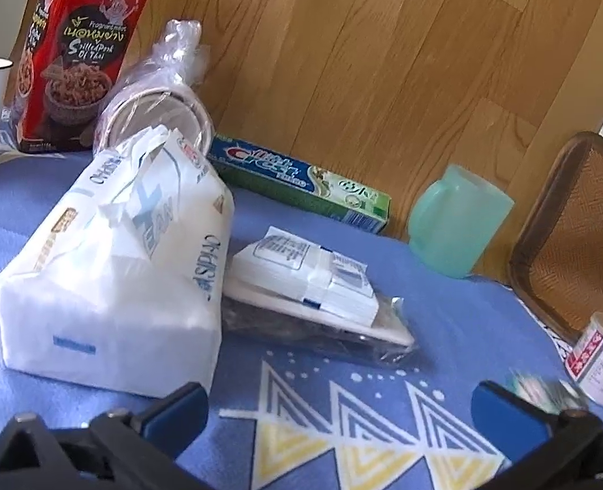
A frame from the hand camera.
Q: Please report the distance between the lens and the surface at [114, 349]. Use cm. Digits only.
A: 13.7
Q: How far from the camera would you say the surface at [586, 94] is? Use cm. Digits only.
A: 42.7
Q: At what distance from the camera does the large white tissue pack located at [120, 261] appear? Use cm. Digits only.
A: 12.9
